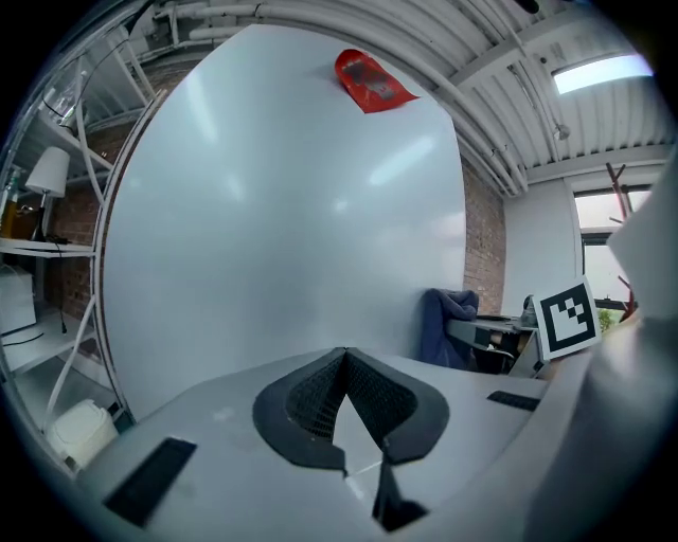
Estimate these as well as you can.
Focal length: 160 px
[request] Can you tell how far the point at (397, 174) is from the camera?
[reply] 7.5 in.
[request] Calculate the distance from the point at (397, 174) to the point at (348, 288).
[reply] 6.5 in.
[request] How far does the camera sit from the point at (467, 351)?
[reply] 7.2 in.
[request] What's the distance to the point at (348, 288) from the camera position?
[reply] 6.5 in.
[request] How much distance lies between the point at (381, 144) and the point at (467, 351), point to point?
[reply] 12.4 in.
